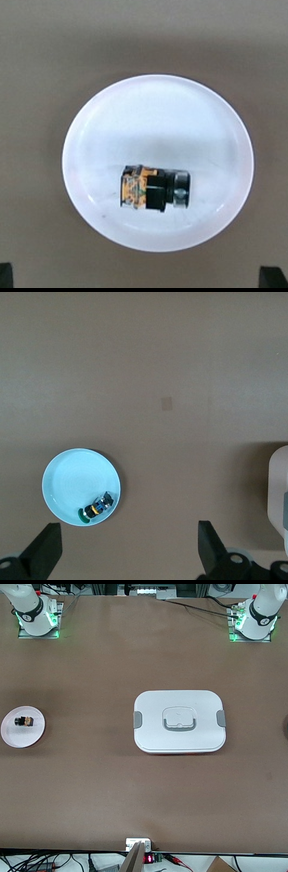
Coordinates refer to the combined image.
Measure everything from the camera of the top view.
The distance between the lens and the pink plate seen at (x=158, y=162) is four hundred twenty-one millimetres.
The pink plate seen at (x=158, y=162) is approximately one hundred eighty-four millimetres in width.
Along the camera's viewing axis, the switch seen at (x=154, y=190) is three hundred ninety-seven millimetres out.
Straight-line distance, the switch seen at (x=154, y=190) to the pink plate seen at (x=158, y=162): thirty-three millimetres.
